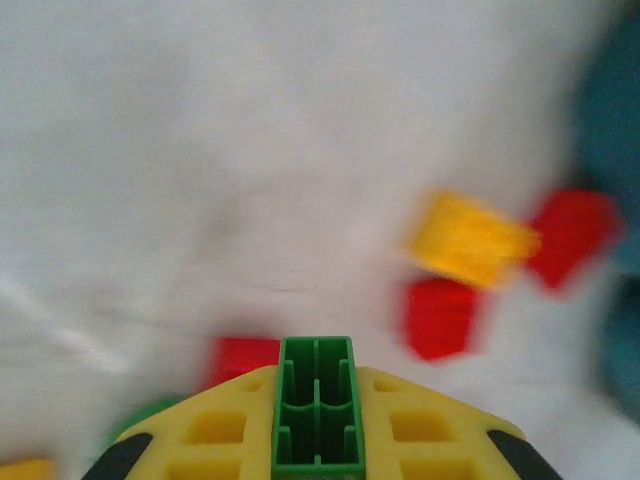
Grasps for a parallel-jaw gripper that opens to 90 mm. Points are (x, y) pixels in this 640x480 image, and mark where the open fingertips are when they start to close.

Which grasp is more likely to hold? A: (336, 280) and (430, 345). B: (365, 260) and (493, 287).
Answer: B

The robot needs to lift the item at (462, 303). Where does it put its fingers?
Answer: [[397, 357], [489, 194]]

